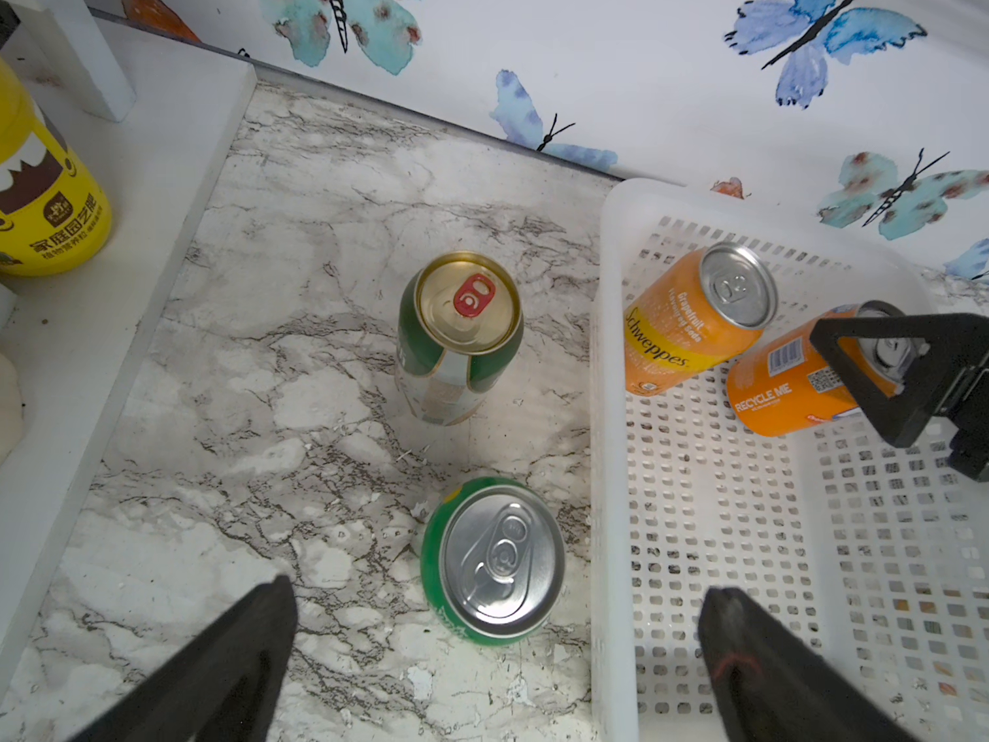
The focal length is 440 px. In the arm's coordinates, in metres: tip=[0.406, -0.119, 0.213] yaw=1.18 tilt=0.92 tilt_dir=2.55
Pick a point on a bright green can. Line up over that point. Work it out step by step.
Bright green can: pixel (494, 563)
Where the gripper would land: (439, 592)
Offset right in the picture ≈ 0.021 m
Offset up in the picture ≈ 0.010 m
Picture right, in the arm's axes = (cos(yaw), sin(yaw)) = (cos(1.18), sin(1.18)) = (0.381, 0.925)
Picture up, in the arm's axes = (-sin(yaw), cos(yaw)) = (-0.925, 0.381)
Move = offset right · picture right + offset up · picture up = 0.021 · (0.381, 0.925) + 0.010 · (-0.925, 0.381) = (-0.001, 0.023) m
Target = tip + move = (0.406, -0.119) + (-0.001, 0.023) = (0.405, -0.096) m
Distance to move = √((-0.001)² + 0.023²) = 0.023 m
Lined up already (within 0.02 m)? 0.023 ≥ 0.02, so no
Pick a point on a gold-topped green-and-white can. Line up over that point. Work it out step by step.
Gold-topped green-and-white can: pixel (459, 337)
Where the gripper would land: (439, 592)
Offset right in the picture ≈ 0.004 m
Offset up in the picture ≈ 0.101 m
Picture right, in the arm's axes = (cos(yaw), sin(yaw)) = (cos(1.18), sin(1.18)) = (0.381, 0.925)
Picture up, in the arm's axes = (-sin(yaw), cos(yaw)) = (-0.925, 0.381)
Move = offset right · picture right + offset up · picture up = 0.004 · (0.381, 0.925) + 0.101 · (-0.925, 0.381) = (-0.092, 0.042) m
Target = tip + move = (0.406, -0.119) + (-0.092, 0.042) = (0.314, -0.077) m
Distance to move = √((-0.092)² + 0.042²) = 0.101 m
Lined up already (within 0.02 m)? 0.101 ≥ 0.02, so no
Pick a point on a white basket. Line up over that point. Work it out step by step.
White basket: pixel (610, 433)
Where the gripper would land: (439, 592)
Offset right in the picture ≈ 0.082 m
Offset up in the picture ≈ 0.065 m
Picture right, in the arm's axes = (cos(yaw), sin(yaw)) = (cos(1.18), sin(1.18)) = (0.381, 0.925)
Picture up, in the arm's axes = (-sin(yaw), cos(yaw)) = (-0.925, 0.381)
Move = offset right · picture right + offset up · picture up = 0.082 · (0.381, 0.925) + 0.065 · (-0.925, 0.381) = (-0.029, 0.101) m
Target = tip + move = (0.406, -0.119) + (-0.029, 0.101) = (0.377, -0.018) m
Distance to move = √((-0.029)² + 0.101²) = 0.105 m
Lined up already (within 0.02 m)? 0.105 ≥ 0.02, so no
